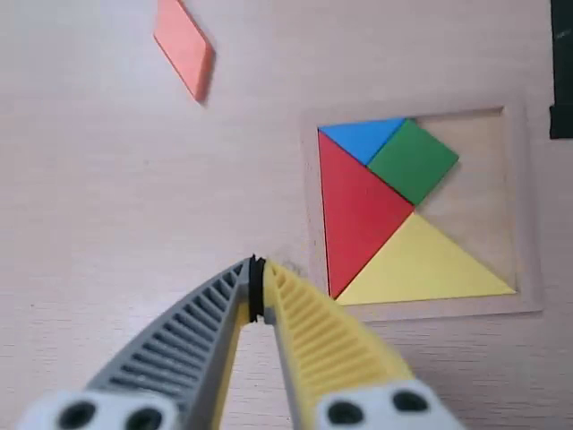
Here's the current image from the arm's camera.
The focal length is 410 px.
Input: What's the 3D distance the red triangle at pixel (361, 213) to the green square at pixel (413, 160), in centimeters? Number only.
Output: 4.1
Input: From where this photo was taken, how far away is the light blue triangle at pixel (363, 138), in centimeters? Number only.
Output: 23.3
Input: The spot at (128, 200) and the spot at (397, 73): distance, in centimeters? Number only.
Output: 17.6
Input: Looking at this photo, what's the depth of the green square at pixel (413, 160), in centimeters? Number only.
Output: 22.7
Input: please estimate depth for the red triangle at pixel (361, 213)
Give it in centimeters. Number only.
Output: 23.0
Input: Tell me if the spot at (319, 50) is nearer to the camera than 13cm. Write 1 for yes and 0 for no.
Output: 0
Input: Quick one: depth of the yellow triangle at pixel (421, 265), in centimeters? Number only.
Output: 22.5
